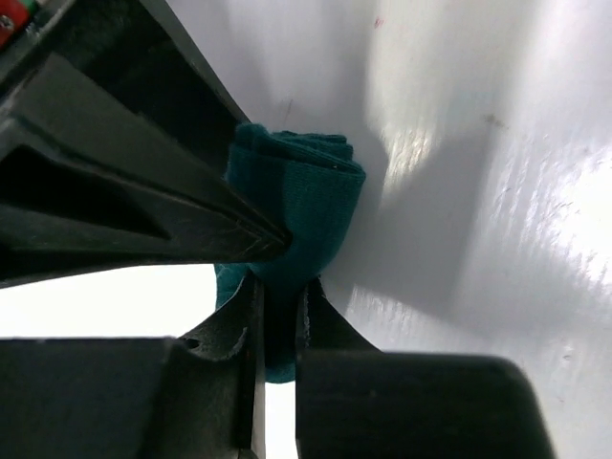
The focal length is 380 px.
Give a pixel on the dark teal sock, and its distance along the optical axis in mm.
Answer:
(316, 191), 114 mm

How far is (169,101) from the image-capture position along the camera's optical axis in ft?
0.38

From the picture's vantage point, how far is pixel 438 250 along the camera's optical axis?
0.438 ft

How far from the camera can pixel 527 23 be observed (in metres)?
0.10

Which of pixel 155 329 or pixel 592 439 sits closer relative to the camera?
pixel 592 439

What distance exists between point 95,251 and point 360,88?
99 millimetres

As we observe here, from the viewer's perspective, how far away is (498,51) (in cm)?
10.9

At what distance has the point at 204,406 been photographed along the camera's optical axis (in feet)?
0.14

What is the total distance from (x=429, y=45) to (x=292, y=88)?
0.168ft

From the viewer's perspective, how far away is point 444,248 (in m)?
0.13

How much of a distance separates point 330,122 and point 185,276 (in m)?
0.12

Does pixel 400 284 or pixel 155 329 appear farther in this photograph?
pixel 155 329

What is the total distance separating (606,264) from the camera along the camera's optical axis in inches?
4.36

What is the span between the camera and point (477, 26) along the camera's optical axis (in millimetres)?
109

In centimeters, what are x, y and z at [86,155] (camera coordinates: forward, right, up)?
(6.3, -3.7, 1.3)

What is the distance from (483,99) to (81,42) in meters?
0.11

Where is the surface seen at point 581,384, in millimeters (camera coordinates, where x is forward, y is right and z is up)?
(123, 93, -51)

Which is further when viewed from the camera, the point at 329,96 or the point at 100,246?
the point at 329,96
